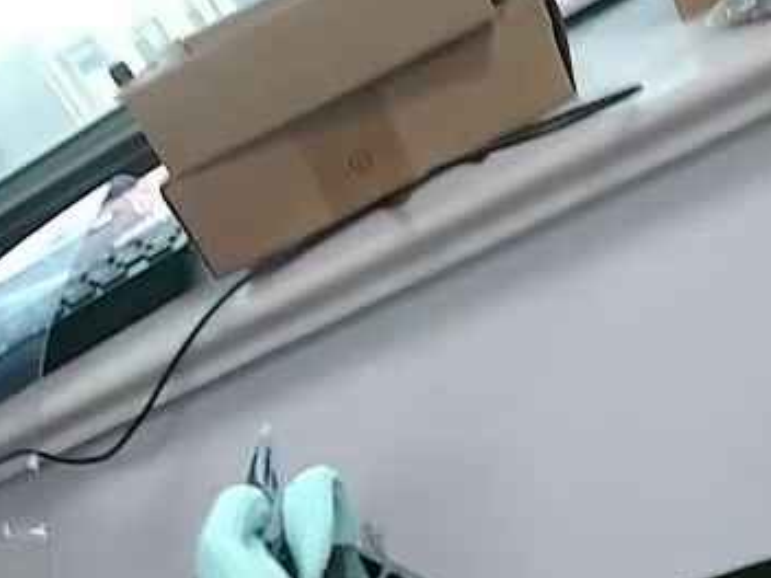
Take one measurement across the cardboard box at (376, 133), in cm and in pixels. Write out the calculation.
Actual size ~ 19.5 cm
Edge pixels: (194, 239), (562, 27)
Size in the image = sqrt((562 - 194)**2 + (239 - 27)**2) = 425 px
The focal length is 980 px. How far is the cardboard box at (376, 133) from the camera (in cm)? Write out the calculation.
Distance = focal length * actual size / size in the image = 980 * 19.5 / 425 = 45.0 cm
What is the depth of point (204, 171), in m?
0.451
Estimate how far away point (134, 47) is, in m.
0.860
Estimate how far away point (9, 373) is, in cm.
52.6
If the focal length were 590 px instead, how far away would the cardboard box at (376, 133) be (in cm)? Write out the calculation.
Distance = focal length * actual size / size in the image = 590 * 19.5 / 425 = 27.1 cm
